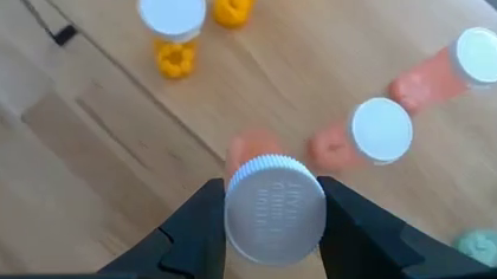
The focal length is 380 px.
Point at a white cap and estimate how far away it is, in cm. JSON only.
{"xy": [275, 203], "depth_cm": 9.1}
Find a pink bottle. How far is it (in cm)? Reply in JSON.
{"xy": [365, 140], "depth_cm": 15.1}
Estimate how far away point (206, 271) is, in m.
0.073
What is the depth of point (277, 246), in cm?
9.2
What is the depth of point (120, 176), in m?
0.330
